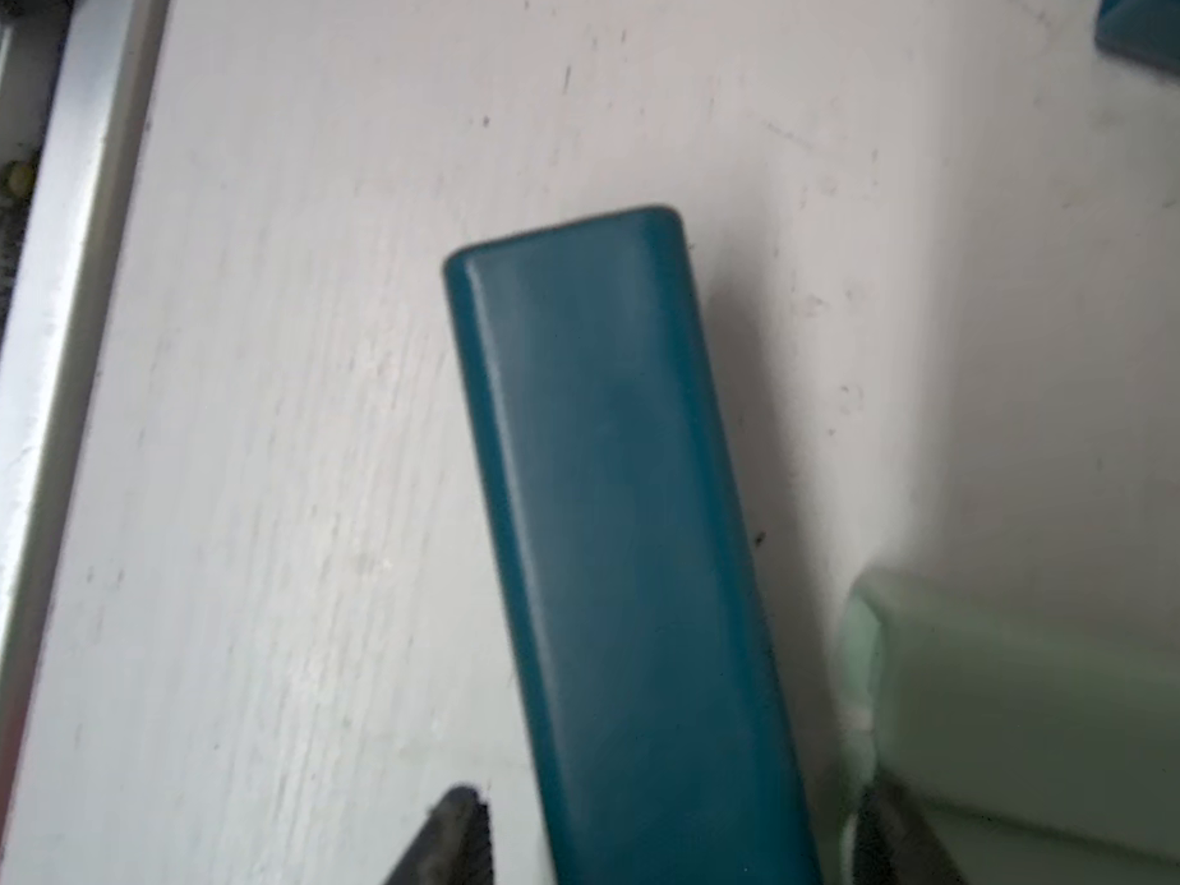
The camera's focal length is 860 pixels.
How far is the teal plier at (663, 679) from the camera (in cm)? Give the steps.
Real span ≈ 2.5 cm
Edge pixels: (524, 708), (773, 657)
Span in pixels = √((773 − 524)² + (708 − 657)²) = 254 px
Distance from the camera = focal length × real span / span in pixels = 860 × 2.5 / 254 = 8.5 cm
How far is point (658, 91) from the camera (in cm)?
12.4
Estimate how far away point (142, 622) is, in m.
0.116
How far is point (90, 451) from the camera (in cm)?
11.8
